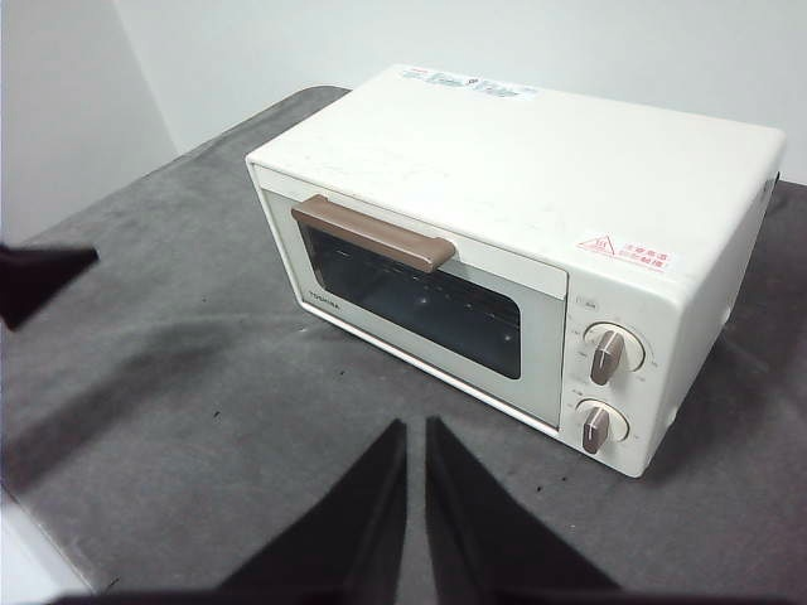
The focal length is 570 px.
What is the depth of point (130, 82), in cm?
131.9
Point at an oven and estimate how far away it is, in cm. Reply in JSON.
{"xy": [530, 164], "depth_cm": 40.7}
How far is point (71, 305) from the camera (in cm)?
68.8
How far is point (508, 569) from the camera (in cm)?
6.9
